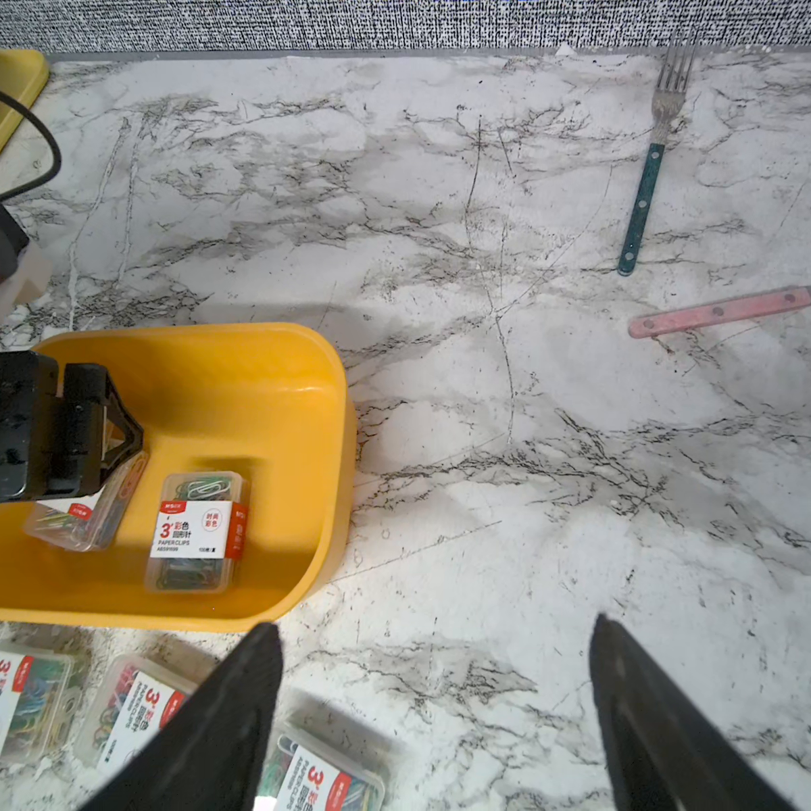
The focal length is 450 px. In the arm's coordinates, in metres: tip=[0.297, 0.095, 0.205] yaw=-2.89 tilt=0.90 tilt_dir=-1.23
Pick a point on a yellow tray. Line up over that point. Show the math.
Yellow tray: pixel (234, 395)
Where the gripper would land: (477, 630)
Offset right in the picture ≈ -0.179 m
Offset up in the picture ≈ 0.148 m
Picture right, in the arm's axes = (cos(yaw), sin(yaw)) = (cos(-2.89), sin(-2.89)) = (-0.969, -0.249)
Picture up, in the arm's axes = (-sin(yaw), cos(yaw)) = (0.249, -0.969)
Move = offset right × picture right + offset up × picture up = -0.179 × (-0.969, -0.249) + 0.148 × (0.249, -0.969) = (0.210, -0.099) m
Goal = tip + move = (0.297, 0.095) + (0.210, -0.099) = (0.507, -0.004) m
Length of the move = √(0.210² + (-0.099)²) = 0.232 m
Lined up before the move (within 0.02 m)? 0.232 ≥ 0.02, so no
